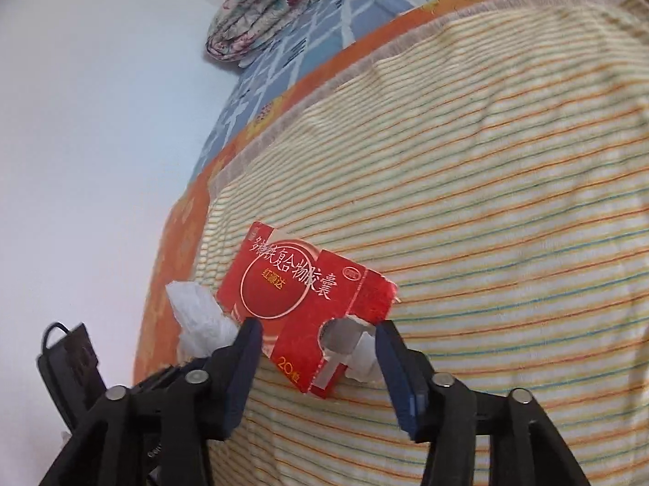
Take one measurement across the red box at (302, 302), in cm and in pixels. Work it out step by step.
Real size ≈ 7.1 cm
Opposite edges: (273, 361), (328, 251)
Size in pixels = √((328 − 273)² + (361 − 251)²) = 123 px
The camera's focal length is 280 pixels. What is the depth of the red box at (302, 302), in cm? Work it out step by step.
Distance = focal length × real size ÷ size in pixels = 280 × 7.1 ÷ 123 = 16.2 cm
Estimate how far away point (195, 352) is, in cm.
19.1
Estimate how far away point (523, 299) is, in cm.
9.4
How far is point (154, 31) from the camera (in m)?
0.860
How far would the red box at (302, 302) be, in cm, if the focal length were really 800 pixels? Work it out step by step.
Distance = focal length × real size ÷ size in pixels = 800 × 7.1 ÷ 123 = 46.2 cm
